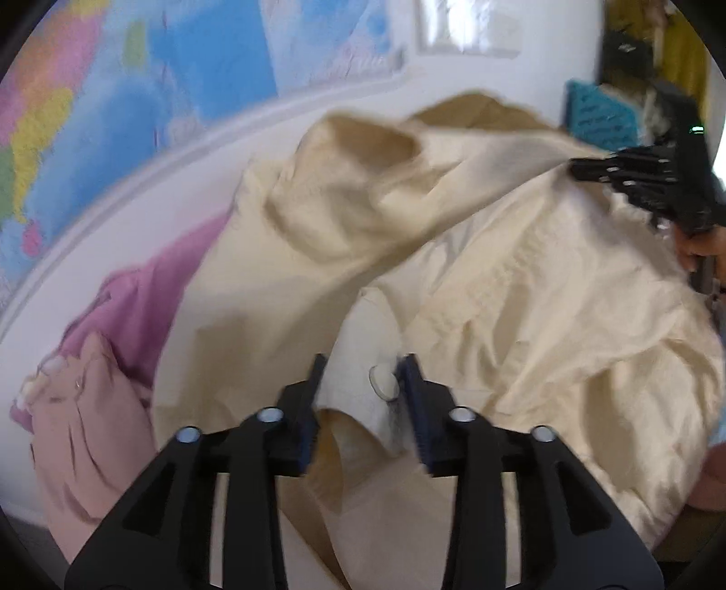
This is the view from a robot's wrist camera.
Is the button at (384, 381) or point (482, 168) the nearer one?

the button at (384, 381)

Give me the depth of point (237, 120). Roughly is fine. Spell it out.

nineteen centimetres

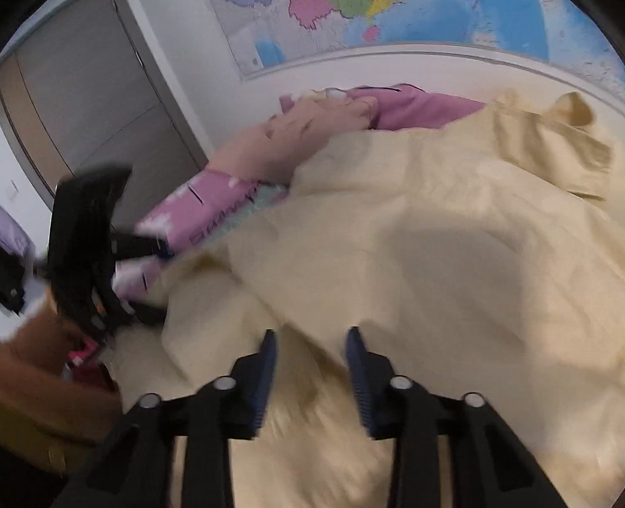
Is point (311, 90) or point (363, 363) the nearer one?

point (363, 363)

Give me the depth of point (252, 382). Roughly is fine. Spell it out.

eight centimetres

